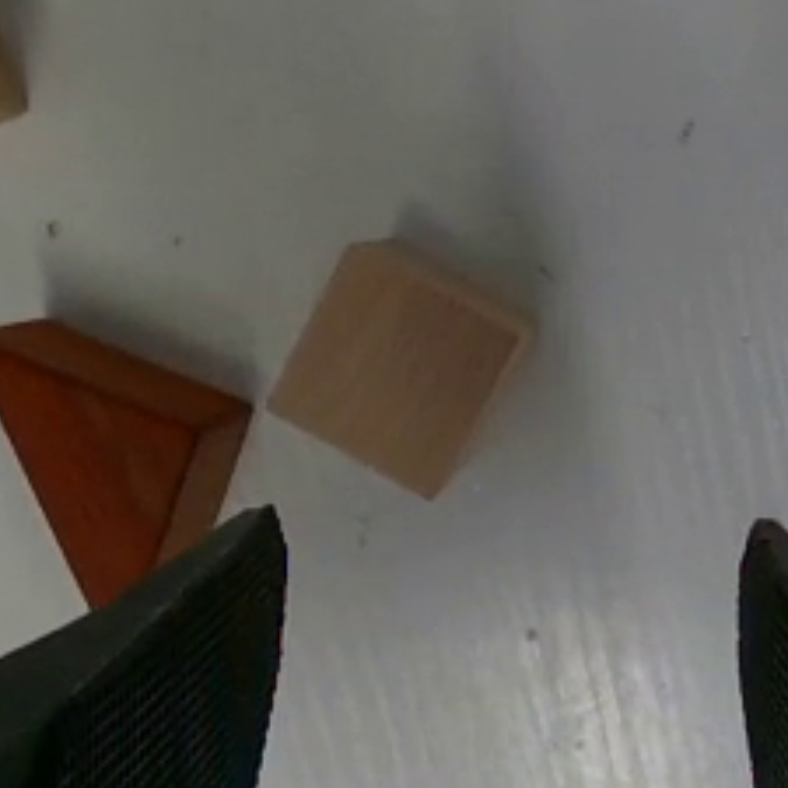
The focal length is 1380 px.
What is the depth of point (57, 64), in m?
0.239
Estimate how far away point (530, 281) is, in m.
0.237
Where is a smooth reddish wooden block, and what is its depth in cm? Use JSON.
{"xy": [124, 446], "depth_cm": 21.7}
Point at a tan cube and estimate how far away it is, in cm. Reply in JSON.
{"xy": [404, 358], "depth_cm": 21.1}
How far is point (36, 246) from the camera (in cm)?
24.4
